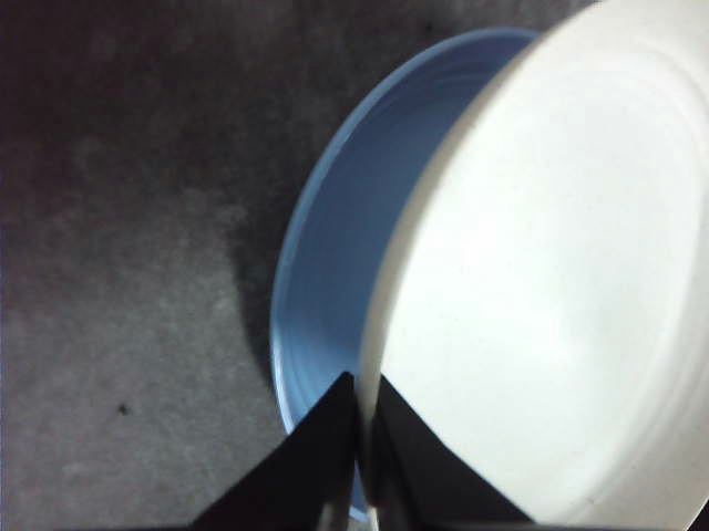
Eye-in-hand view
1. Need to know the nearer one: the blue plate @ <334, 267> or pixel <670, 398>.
Should be the blue plate @ <334, 267>.
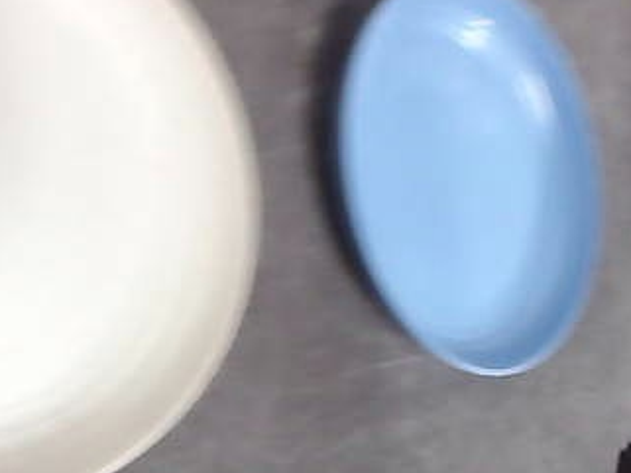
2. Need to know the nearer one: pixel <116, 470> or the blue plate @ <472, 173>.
Should be pixel <116, 470>.
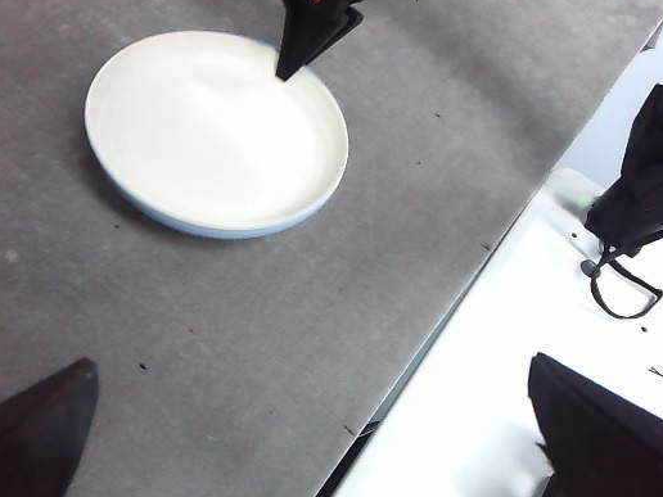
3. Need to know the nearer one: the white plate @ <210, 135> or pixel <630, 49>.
Should be the white plate @ <210, 135>.
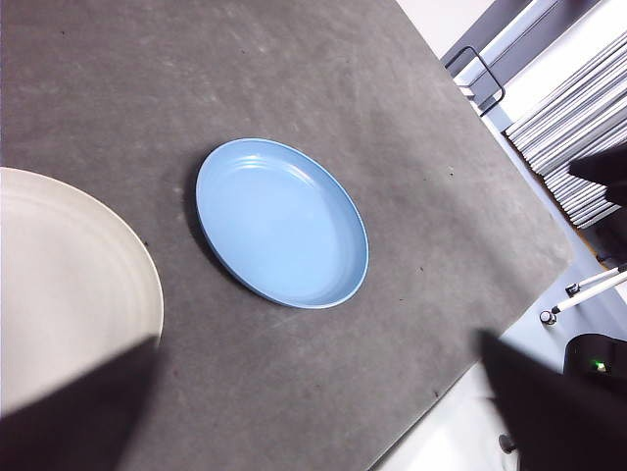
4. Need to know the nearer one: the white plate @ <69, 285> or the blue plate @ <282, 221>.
Should be the white plate.
